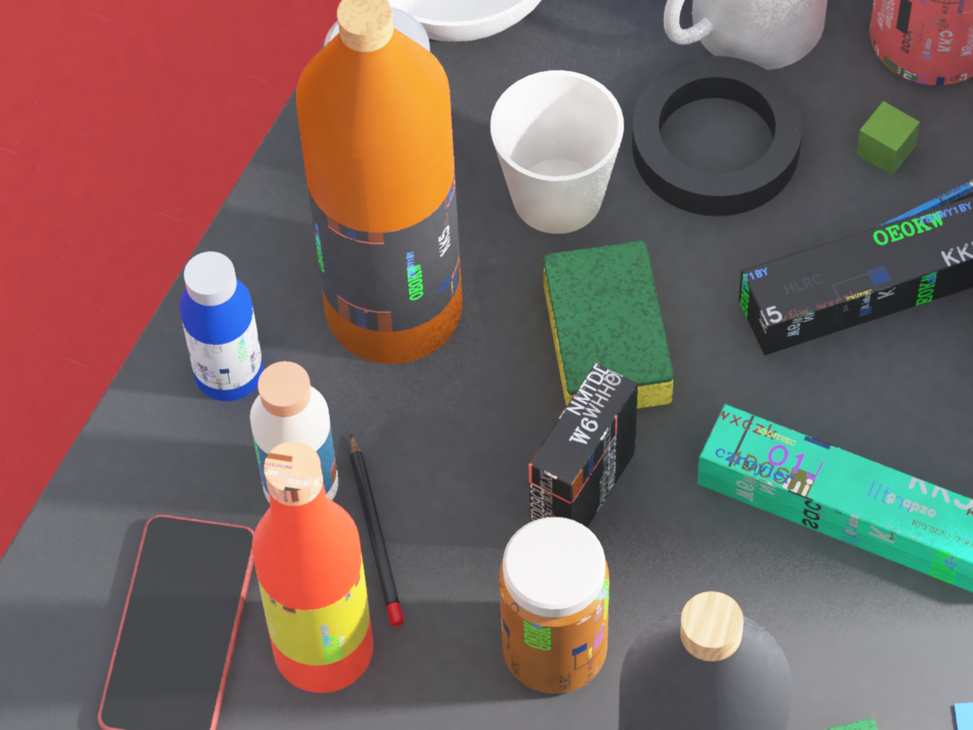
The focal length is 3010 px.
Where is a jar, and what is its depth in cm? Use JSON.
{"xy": [554, 605], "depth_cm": 168.3}
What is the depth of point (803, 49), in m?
2.002
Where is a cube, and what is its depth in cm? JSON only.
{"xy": [888, 138], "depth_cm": 194.3}
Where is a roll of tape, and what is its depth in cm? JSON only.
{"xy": [728, 86], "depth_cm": 198.2}
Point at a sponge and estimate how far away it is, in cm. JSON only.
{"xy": [608, 319], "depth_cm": 187.3}
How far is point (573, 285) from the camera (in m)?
1.886
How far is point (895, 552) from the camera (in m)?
1.813
